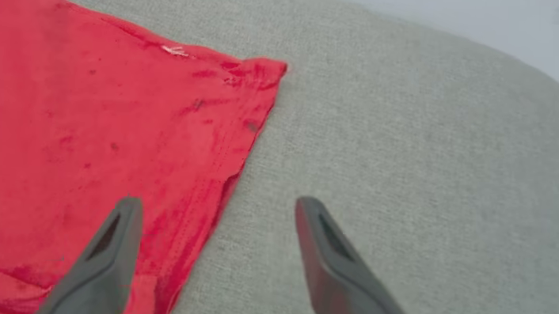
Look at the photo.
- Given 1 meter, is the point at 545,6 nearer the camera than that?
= yes
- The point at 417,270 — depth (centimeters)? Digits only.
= 22.8
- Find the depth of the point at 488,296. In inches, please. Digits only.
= 9.2
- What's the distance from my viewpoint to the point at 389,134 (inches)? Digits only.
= 11.0
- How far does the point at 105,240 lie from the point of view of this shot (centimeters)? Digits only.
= 8.3
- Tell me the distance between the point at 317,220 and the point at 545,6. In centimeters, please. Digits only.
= 52.1
